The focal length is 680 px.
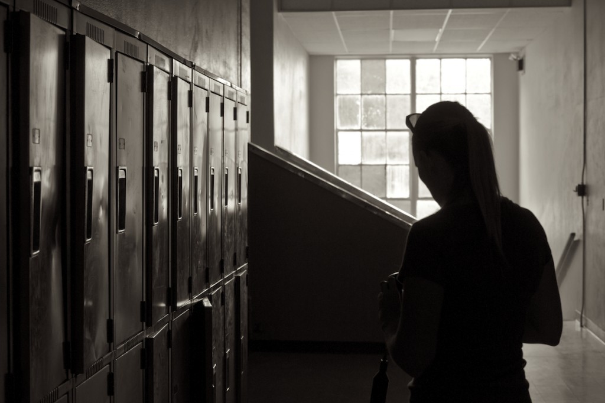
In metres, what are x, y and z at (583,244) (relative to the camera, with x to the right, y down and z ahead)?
(2.88, 0.45, 7.02)

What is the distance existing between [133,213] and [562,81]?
6.87 metres

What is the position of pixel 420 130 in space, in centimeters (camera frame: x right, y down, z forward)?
(24, -14, 137)

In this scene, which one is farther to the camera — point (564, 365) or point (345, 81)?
point (345, 81)

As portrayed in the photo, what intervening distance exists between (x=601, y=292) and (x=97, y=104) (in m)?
5.65

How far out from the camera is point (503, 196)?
1427 mm

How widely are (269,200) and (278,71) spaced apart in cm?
228

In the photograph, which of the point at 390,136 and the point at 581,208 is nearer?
the point at 581,208

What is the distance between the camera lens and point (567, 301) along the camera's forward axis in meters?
7.76

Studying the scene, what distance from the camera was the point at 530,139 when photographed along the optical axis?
10242 mm

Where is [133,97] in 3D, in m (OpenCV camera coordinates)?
(-0.59, -0.36, 2.37)

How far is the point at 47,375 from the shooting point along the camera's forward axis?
1.74 meters

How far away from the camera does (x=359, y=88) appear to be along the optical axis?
11836 mm

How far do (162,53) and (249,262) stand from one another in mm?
3960

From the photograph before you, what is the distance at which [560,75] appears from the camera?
816 centimetres

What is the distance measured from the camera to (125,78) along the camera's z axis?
228 cm

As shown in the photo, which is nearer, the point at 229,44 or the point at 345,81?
the point at 229,44

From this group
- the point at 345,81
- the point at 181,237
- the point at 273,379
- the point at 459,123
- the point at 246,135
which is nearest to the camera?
the point at 459,123

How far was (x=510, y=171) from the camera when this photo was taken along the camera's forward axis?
11.4 meters

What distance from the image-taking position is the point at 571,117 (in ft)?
24.7

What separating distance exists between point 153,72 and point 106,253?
78cm

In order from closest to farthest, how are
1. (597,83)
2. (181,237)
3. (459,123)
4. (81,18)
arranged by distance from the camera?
1. (459,123)
2. (81,18)
3. (181,237)
4. (597,83)

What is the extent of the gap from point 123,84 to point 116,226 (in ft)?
1.55
